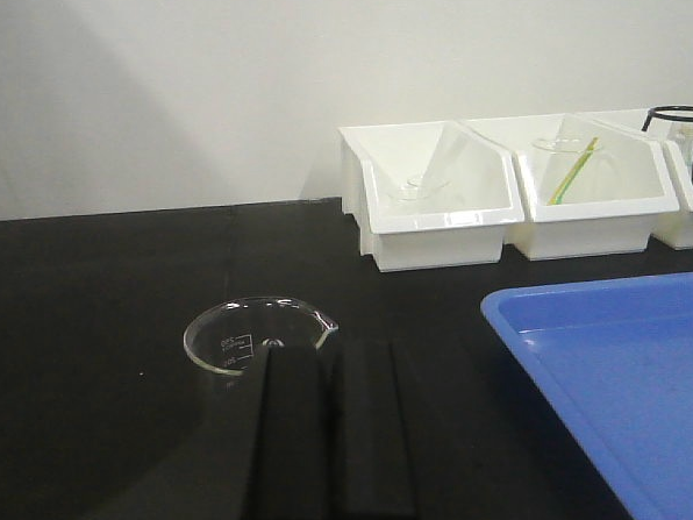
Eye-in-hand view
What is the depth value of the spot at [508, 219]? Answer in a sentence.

The camera is 0.564 m from the spot at [508, 219].

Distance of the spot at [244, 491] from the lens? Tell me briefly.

Depth: 0.070 m.

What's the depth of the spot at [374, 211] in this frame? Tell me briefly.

Approximately 0.553 m.

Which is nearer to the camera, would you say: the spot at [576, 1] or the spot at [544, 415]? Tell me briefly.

Looks like the spot at [544, 415].

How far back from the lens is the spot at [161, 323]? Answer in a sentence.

The spot at [161, 323] sits about 0.510 m away.

